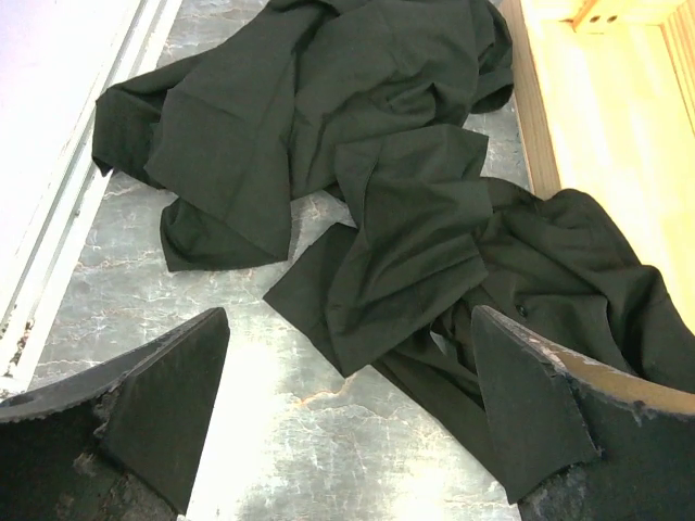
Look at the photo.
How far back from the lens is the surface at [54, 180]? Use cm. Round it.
approximately 40 centimetres

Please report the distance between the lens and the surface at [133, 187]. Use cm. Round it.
approximately 41 centimetres

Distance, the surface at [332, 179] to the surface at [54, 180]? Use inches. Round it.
approximately 11 inches

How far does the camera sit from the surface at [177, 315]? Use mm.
approximately 386 millimetres

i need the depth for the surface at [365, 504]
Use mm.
approximately 366 millimetres

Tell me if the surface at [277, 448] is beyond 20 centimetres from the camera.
yes

